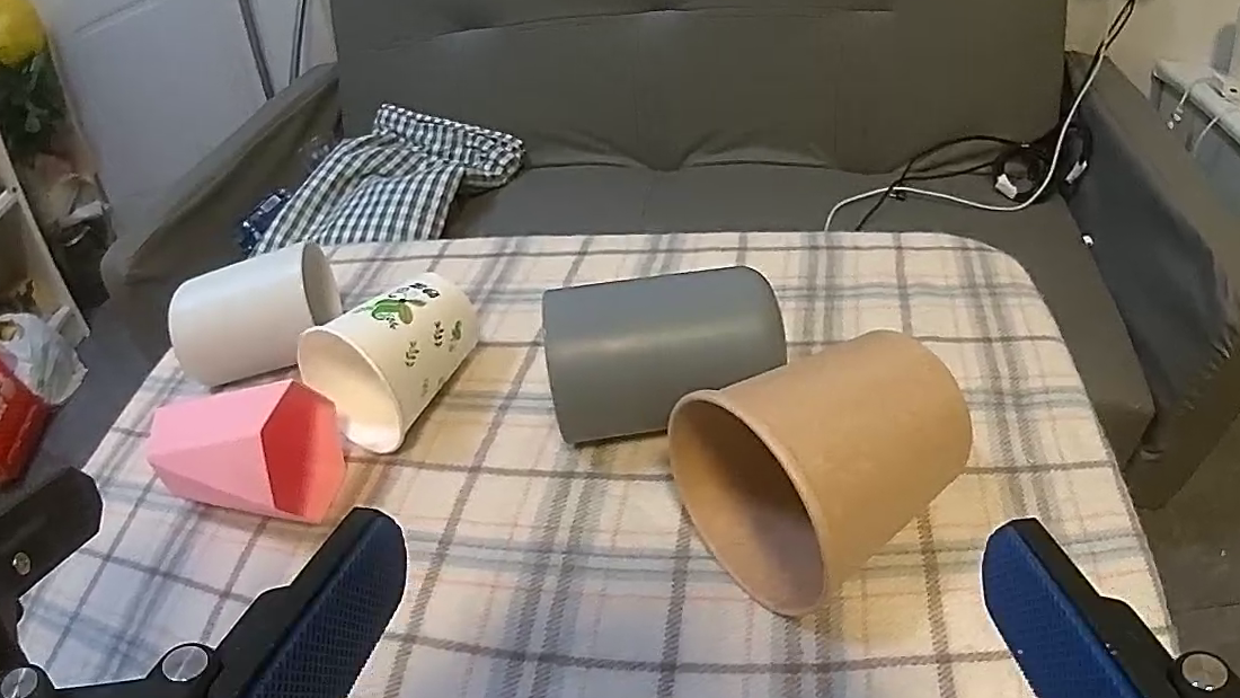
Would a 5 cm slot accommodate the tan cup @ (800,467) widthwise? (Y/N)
N.

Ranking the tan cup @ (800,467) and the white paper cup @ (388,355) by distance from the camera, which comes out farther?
The white paper cup.

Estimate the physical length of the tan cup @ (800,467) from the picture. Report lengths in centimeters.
About 11.4 cm.

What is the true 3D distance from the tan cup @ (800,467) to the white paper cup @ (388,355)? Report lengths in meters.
About 0.195 m.

